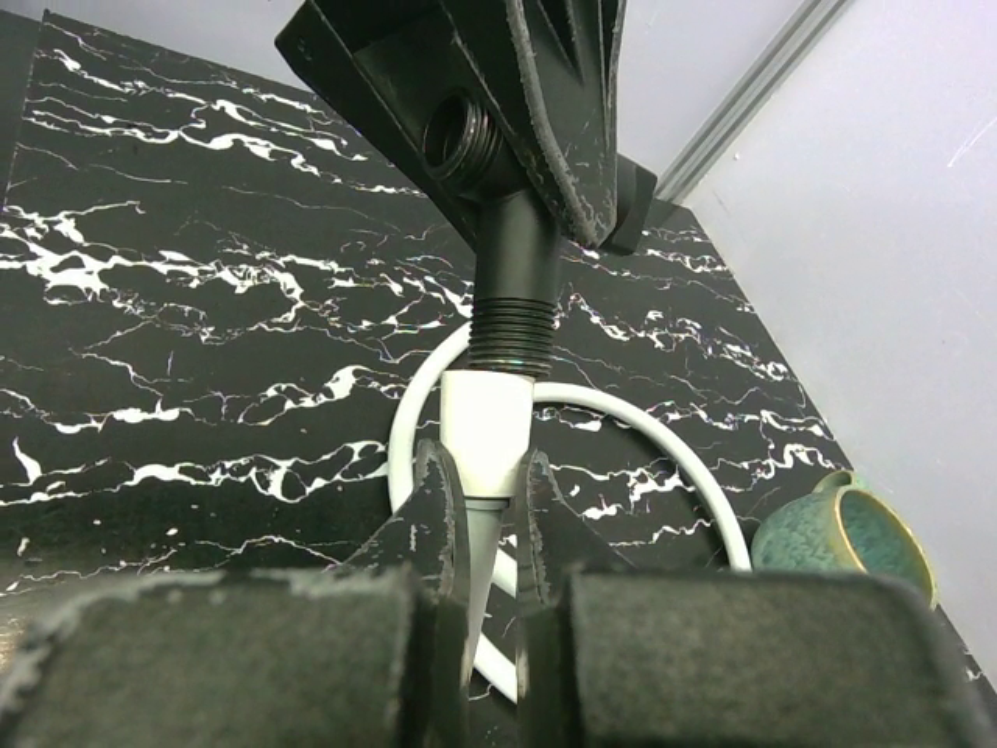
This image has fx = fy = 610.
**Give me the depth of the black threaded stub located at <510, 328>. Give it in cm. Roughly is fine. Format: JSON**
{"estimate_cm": 14}

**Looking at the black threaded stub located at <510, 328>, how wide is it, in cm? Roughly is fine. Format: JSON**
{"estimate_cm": 2}

